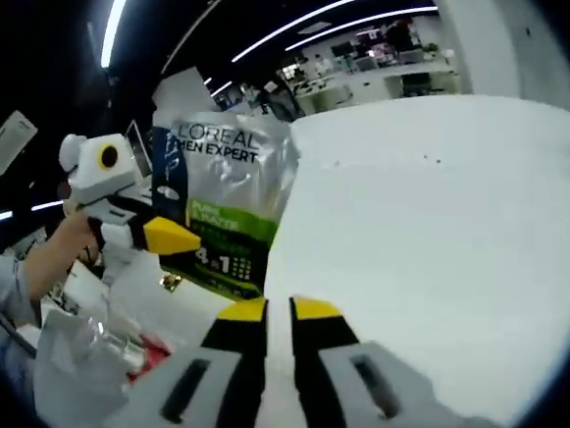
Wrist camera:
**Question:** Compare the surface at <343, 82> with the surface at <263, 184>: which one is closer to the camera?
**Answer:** The surface at <263, 184>.

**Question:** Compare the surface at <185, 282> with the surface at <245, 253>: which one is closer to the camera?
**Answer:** The surface at <245, 253>.

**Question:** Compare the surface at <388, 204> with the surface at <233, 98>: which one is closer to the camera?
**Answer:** The surface at <388, 204>.

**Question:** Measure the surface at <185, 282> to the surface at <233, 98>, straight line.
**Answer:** Approx. 198.7 inches.

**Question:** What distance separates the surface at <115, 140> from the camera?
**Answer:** Approx. 5.9 inches.

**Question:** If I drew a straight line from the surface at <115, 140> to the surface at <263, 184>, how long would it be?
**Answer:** Approx. 6.7 inches.

